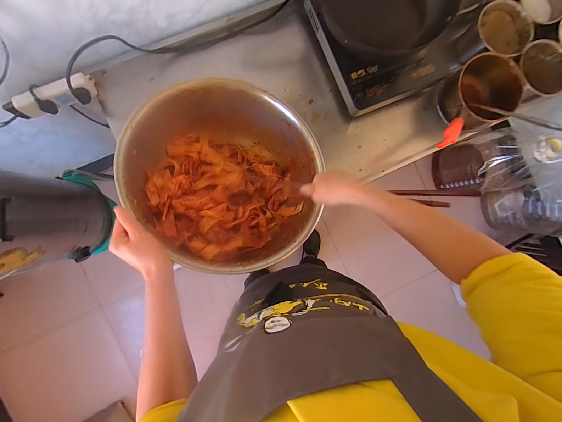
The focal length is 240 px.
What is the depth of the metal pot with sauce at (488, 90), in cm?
65.2
